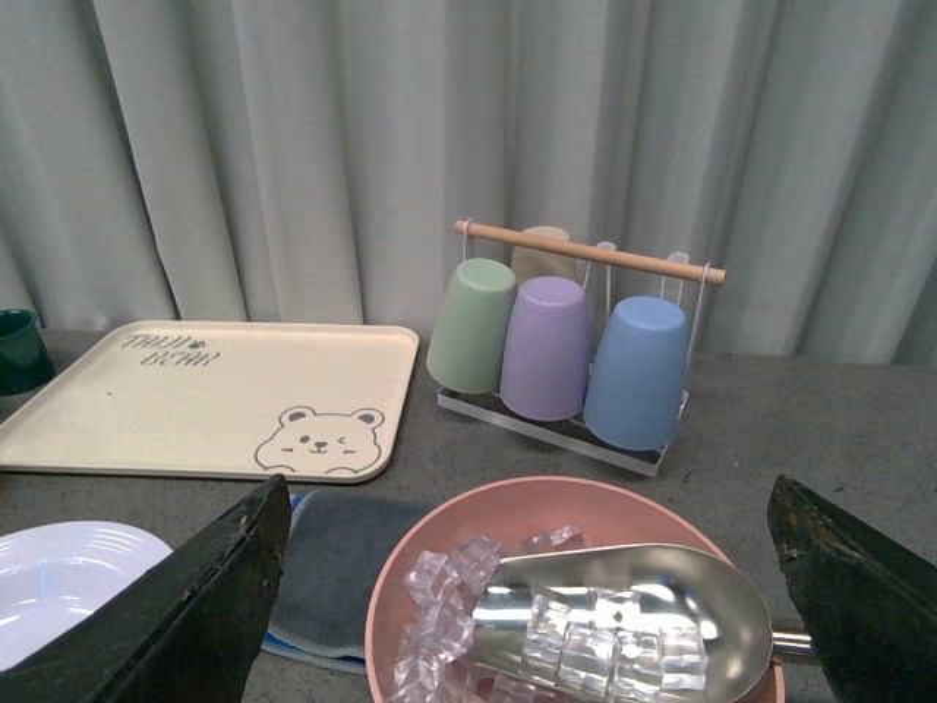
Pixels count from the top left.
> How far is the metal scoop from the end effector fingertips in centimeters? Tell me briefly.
About 23.4 cm.
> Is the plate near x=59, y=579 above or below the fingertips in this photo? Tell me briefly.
In the photo, the plate near x=59, y=579 is below the fingertips.
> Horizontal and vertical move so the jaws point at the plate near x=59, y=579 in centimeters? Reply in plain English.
29.5 cm left and 26.6 cm down to line up with the plate.
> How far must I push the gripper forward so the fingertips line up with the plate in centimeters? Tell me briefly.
Approximately 19.5 cm.
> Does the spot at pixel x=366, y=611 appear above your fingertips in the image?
No.
